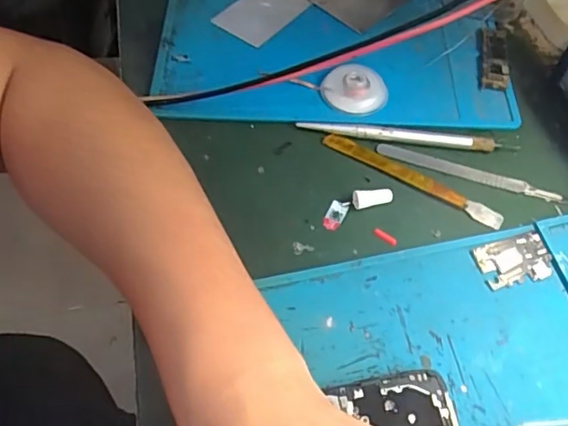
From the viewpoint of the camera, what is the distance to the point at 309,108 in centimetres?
36.0

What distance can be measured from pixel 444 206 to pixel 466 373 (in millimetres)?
103

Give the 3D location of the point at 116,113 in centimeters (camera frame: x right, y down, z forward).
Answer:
(-8.1, -4.9, 27.4)

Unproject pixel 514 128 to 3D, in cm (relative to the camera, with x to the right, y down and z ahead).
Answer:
(15.6, -5.7, 35.1)

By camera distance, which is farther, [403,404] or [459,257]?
[459,257]

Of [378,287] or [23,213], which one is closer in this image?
[378,287]

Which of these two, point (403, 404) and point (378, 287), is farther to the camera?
point (378, 287)

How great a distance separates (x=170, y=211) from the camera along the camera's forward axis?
0.805ft

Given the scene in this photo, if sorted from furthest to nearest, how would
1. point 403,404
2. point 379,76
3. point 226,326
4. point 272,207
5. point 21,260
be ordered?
1. point 21,260
2. point 379,76
3. point 272,207
4. point 403,404
5. point 226,326

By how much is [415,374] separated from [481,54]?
243mm

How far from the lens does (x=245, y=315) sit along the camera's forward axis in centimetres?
22.1

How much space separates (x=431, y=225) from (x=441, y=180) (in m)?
0.034

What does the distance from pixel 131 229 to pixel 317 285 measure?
105mm

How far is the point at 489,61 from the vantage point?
37.4 centimetres

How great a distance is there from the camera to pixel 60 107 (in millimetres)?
270

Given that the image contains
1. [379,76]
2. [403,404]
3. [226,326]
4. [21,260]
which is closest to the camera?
[226,326]

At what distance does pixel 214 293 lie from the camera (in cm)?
22.4

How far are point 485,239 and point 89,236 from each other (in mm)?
213

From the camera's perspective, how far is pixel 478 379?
264mm

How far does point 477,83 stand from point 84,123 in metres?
0.258

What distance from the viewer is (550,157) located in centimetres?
34.1

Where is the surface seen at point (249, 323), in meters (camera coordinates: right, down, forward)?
(-0.013, 0.044, 0.218)

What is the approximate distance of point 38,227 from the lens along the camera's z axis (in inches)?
46.98
